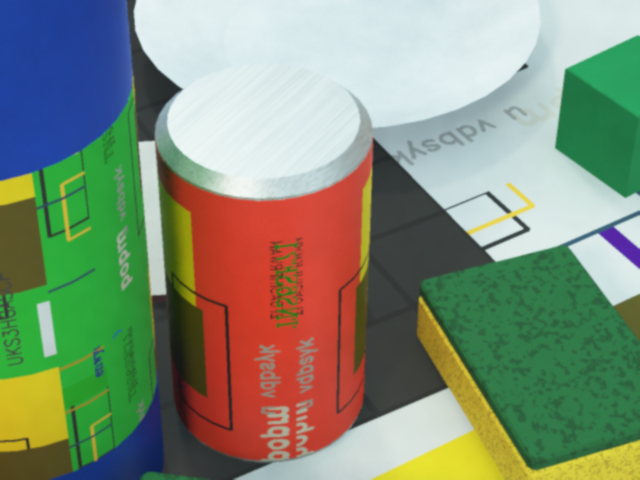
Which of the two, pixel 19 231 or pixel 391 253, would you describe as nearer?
pixel 19 231

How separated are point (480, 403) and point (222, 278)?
0.355 ft

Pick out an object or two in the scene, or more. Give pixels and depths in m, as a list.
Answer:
- can (266, 258): 0.482 m

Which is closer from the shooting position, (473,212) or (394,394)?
(394,394)

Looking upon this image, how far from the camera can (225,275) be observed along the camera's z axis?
0.49 meters

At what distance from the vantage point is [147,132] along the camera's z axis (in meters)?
0.69

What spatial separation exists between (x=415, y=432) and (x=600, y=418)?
0.07m

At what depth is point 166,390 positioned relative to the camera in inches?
22.50

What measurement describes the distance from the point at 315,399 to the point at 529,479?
0.07 meters

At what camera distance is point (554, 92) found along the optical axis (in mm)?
710

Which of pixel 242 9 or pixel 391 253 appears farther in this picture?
pixel 242 9

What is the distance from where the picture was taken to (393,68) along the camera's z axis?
715 millimetres

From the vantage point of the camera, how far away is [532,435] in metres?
0.52

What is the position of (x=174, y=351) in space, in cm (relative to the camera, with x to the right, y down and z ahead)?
(-4.8, 3.7, 53.6)

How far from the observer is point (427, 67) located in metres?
0.72

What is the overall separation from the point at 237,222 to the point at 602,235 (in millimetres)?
213

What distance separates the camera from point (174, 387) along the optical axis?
1.811 feet

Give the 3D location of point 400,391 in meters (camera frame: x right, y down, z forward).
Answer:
(0.028, 0.053, 0.572)
